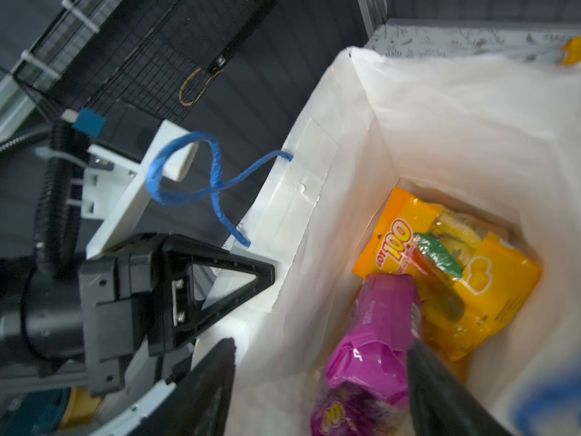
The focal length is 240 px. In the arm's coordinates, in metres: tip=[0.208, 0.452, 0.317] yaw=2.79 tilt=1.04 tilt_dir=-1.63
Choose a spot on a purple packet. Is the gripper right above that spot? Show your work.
Purple packet: pixel (368, 358)
Spot straight below the gripper: (387, 352)
Offset right in the picture ≈ -0.016 m
Offset up in the picture ≈ -0.004 m
Picture right, in the arm's axes = (cos(yaw), sin(yaw)) = (cos(2.79), sin(2.79)) = (-0.939, 0.344)
Picture up, in the arm's axes = (-sin(yaw), cos(yaw)) = (-0.344, -0.939)
Move = offset right × picture right + offset up × picture up = -0.016 × (-0.939, 0.344) + (-0.004) × (-0.344, -0.939) = (0.016, -0.002) m
Goal = tip + move = (0.208, 0.452) + (0.016, -0.002) = (0.224, 0.450) m
Length of the move = √(0.016² + (-0.002)²) = 0.016 m
Lined up (within 0.02 m)? 0.016 < 0.02, so yes
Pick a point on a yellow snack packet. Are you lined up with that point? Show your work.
Yellow snack packet: pixel (472, 302)
Spot straight below the gripper: (387, 352)
Offset right in the picture ≈ 0.074 m
Offset up in the picture ≈ 0.041 m
Picture right, in the arm's axes = (cos(yaw), sin(yaw)) = (cos(2.79), sin(2.79)) = (-0.939, 0.344)
Picture up, in the arm's axes = (-sin(yaw), cos(yaw)) = (-0.344, -0.939)
Move = offset right × picture right + offset up × picture up = 0.074 × (-0.939, 0.344) + 0.041 × (-0.344, -0.939) = (-0.084, -0.013) m
Goal = tip + move = (0.208, 0.452) + (-0.084, -0.013) = (0.124, 0.439) m
Length of the move = √((-0.084)² + (-0.013)²) = 0.085 m
Lined up (within 0.02 m)? 0.085 ≥ 0.02, so no
